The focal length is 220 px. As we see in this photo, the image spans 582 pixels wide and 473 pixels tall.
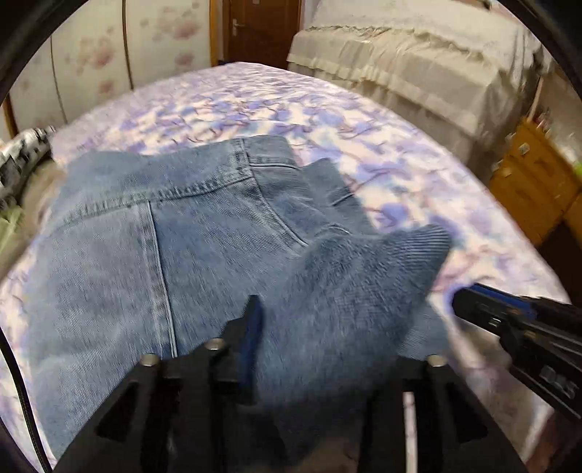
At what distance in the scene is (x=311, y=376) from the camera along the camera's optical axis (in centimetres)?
8.9

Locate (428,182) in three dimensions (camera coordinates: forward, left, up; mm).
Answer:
(240, -179, 83)

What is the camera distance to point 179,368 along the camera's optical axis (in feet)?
0.210

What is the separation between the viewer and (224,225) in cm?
14.8

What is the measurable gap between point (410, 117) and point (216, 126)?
2.773 ft

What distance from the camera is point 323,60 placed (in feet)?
3.225

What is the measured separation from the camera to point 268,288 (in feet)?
0.427

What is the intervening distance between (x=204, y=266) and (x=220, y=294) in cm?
2.1

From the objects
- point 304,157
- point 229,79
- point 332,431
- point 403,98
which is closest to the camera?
point 332,431

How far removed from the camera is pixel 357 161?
246 millimetres

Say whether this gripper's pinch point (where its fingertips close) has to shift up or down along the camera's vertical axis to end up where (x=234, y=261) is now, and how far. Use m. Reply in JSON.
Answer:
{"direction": "up", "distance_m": 0.026}

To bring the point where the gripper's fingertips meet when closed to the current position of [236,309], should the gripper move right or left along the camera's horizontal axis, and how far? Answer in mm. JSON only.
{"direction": "left", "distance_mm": 29}

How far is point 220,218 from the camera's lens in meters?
0.150

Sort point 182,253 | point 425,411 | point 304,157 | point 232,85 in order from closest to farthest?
point 425,411 < point 182,253 < point 304,157 < point 232,85

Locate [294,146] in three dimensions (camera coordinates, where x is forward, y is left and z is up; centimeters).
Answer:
(26.1, -0.6, 12.6)

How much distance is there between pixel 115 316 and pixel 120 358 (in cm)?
2.6

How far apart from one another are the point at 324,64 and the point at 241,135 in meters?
1.192

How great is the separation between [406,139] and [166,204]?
36.2 cm

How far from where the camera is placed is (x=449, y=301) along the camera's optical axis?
15.0 cm

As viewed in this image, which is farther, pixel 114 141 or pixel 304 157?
pixel 114 141

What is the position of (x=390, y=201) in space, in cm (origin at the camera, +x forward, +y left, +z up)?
(21.0, -10.4, 4.7)

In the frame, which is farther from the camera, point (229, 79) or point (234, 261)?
point (229, 79)

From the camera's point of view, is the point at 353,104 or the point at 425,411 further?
the point at 353,104

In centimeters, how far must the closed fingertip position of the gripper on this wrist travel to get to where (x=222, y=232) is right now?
6.5

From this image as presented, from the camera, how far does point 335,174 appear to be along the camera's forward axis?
0.694ft

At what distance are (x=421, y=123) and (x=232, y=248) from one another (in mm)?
961

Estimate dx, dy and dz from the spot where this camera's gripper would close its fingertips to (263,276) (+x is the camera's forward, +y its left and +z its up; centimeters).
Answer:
(0.4, 1.5, 1.7)
